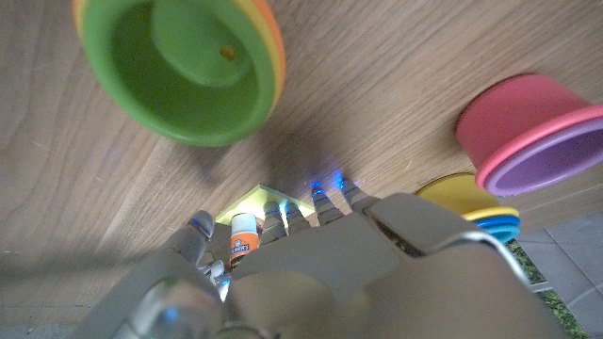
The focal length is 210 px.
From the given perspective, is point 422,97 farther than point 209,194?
No

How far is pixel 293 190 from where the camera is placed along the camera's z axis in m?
0.17

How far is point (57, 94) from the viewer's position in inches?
3.80

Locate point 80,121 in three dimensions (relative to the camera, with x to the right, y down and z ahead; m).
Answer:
(-0.110, -0.024, 0.107)

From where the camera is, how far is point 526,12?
97 millimetres

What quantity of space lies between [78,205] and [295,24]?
0.610 ft

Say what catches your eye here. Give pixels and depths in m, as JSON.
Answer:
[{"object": "glue stick", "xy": [244, 236], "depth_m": 0.170}]

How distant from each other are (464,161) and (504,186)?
55 mm

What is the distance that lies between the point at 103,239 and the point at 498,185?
29.8 centimetres

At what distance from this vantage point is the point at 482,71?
115 mm

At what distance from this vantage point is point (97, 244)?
0.19 meters

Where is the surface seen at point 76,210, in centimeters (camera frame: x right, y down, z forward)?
(-16.1, 2.4, 15.5)

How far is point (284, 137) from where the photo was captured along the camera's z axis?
0.13 metres

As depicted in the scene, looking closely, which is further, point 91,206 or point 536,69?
point 91,206

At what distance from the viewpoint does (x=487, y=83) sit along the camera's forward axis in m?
0.12

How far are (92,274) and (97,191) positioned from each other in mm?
157

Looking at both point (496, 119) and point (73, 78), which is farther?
point (496, 119)

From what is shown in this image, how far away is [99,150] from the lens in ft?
0.40
